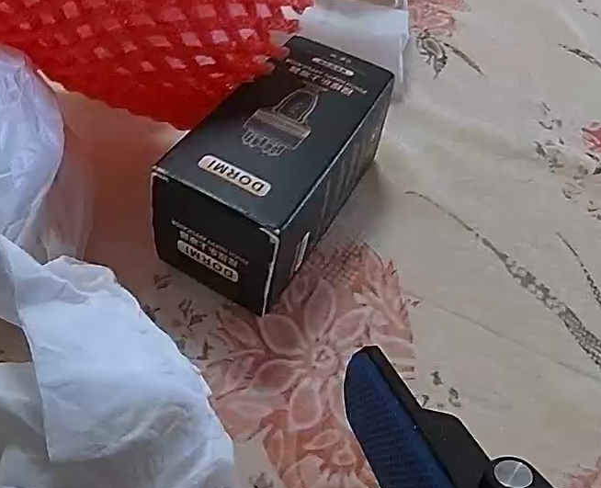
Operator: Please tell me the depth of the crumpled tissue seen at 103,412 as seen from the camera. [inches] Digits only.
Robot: 4.0
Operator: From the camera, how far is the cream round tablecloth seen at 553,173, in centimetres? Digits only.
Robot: 22.6
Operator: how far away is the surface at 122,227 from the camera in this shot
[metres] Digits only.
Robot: 0.176
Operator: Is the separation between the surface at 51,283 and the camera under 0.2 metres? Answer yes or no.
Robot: Yes.
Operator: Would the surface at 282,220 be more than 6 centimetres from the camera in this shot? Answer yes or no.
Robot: Yes.
